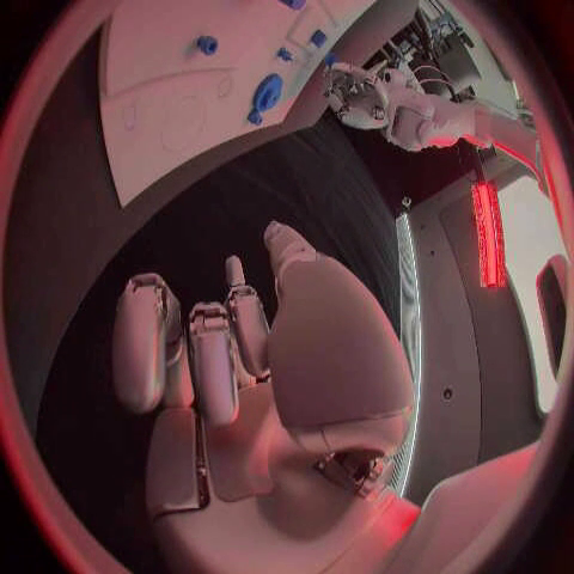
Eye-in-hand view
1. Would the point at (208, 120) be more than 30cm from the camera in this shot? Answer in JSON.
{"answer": false}
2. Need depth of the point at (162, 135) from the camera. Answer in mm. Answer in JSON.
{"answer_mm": 112}
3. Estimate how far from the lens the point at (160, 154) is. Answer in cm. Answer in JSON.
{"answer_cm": 12.9}
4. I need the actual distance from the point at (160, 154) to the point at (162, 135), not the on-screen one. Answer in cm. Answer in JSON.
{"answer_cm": 2.2}
